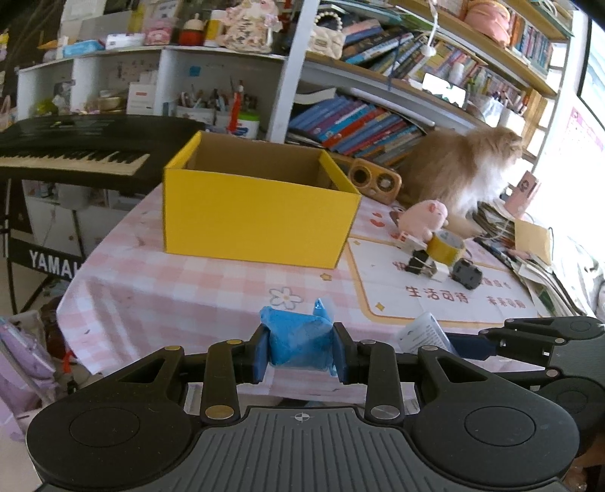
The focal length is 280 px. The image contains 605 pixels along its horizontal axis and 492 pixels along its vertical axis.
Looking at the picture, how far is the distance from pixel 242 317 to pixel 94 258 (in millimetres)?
211

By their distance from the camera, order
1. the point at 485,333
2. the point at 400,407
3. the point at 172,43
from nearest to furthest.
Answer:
1. the point at 400,407
2. the point at 485,333
3. the point at 172,43

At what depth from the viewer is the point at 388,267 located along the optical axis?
17.33 inches

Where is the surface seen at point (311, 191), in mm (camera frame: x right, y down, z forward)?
(9, -79, 317)

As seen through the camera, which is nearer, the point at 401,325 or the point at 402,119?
the point at 401,325

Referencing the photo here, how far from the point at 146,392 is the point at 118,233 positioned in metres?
0.362

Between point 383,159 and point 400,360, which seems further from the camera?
point 383,159

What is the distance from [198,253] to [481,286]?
0.506 metres

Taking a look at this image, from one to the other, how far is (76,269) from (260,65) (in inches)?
37.41

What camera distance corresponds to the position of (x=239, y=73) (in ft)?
2.735

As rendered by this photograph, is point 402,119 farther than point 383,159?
No

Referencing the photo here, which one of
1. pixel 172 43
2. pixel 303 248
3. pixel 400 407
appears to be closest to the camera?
pixel 400 407

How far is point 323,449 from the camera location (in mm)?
49

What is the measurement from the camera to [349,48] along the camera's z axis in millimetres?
635

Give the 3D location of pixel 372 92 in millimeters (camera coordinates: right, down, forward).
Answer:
(224, -551, 786)

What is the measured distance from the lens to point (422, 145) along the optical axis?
2.256 feet

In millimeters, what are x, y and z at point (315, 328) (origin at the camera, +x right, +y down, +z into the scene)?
(6, 33, 135)

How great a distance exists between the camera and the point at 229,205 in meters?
0.310

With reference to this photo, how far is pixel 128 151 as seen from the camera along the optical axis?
1.816 feet

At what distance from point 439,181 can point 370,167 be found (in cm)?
18.2

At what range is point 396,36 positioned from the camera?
1.934ft

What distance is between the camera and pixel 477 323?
14.81 inches

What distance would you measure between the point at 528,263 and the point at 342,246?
608 mm
